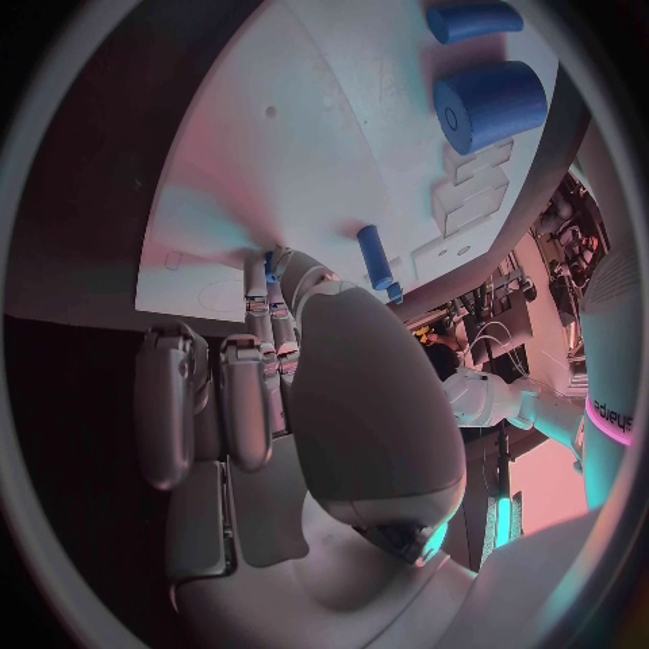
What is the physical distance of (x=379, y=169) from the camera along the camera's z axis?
0.095 meters

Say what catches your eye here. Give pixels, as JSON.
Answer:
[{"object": "small blue peg", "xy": [269, 264]}]

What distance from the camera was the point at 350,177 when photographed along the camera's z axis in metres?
0.097

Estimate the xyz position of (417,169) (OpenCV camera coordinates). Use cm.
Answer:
(6.6, -8.5, 9.7)

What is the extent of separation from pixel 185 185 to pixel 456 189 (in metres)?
0.177

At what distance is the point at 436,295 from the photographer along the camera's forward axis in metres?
0.453

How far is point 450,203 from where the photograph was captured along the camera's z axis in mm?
110

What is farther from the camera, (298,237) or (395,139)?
(298,237)

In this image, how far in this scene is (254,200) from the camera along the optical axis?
3.59 inches

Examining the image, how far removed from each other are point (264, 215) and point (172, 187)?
5.6cm

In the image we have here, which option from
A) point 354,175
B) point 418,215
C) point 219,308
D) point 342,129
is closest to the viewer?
point 342,129

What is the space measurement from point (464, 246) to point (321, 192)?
8.99 inches

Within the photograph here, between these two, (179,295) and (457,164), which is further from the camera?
(179,295)

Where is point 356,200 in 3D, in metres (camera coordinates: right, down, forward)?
(0.025, -0.069, 0.114)

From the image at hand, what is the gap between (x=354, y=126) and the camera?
6.9cm

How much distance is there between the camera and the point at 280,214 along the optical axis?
0.107 m

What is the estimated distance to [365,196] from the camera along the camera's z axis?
113 millimetres
